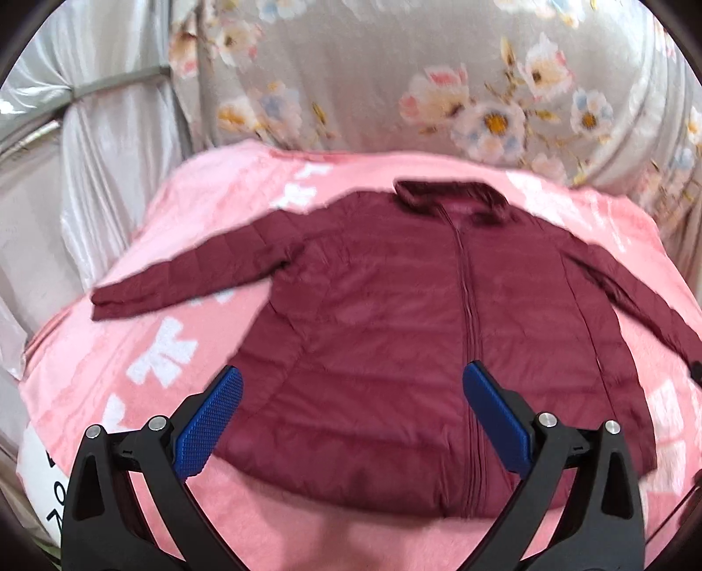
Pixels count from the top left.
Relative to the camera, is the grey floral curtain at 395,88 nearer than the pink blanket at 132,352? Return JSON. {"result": false}
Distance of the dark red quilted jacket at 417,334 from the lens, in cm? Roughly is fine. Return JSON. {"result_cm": 27}
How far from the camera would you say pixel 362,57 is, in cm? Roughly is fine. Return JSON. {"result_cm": 47}
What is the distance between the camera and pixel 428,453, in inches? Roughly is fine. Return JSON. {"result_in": 7}
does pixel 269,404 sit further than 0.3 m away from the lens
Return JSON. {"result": false}
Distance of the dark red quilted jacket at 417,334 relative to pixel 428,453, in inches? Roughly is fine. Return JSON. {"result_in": 5}
